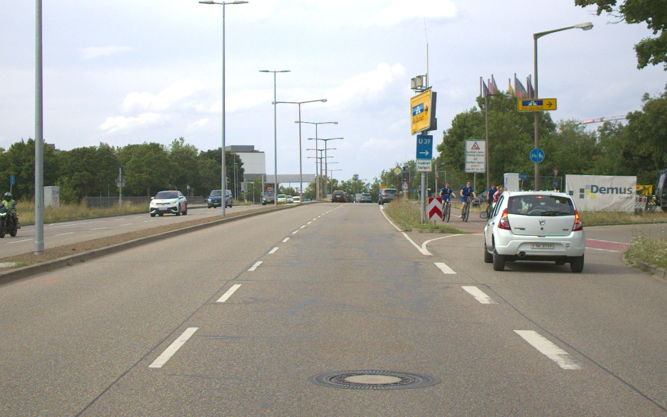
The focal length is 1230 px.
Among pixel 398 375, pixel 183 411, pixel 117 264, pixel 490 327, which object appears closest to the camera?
pixel 183 411

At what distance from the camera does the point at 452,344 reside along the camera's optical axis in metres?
12.4

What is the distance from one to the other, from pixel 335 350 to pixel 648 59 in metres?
37.2

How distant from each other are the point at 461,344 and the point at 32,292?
8.22 m

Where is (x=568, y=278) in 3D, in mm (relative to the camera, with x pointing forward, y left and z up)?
(21980, -4178, -1229)

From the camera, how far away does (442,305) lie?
16.7m

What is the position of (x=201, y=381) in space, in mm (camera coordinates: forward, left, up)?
(9833, 1054, -1372)

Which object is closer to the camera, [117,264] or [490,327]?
[490,327]

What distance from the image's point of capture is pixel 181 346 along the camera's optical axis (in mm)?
12033

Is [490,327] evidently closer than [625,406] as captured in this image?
No

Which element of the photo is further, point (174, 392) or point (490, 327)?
point (490, 327)

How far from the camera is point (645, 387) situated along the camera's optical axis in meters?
9.65

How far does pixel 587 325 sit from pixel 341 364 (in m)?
4.64

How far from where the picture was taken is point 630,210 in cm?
6025

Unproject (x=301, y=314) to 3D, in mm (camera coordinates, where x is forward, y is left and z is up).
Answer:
(15295, 396, -1303)

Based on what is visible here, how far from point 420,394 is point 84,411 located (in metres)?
2.51

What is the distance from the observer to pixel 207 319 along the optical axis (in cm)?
1457

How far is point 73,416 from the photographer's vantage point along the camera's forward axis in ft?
27.1

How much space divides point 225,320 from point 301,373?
447cm

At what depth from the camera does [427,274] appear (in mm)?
22825

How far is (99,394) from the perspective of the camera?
9.22 m

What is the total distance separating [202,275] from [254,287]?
9.03 ft

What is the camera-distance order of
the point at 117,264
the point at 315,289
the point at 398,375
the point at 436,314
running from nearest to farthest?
the point at 398,375 < the point at 436,314 < the point at 315,289 < the point at 117,264
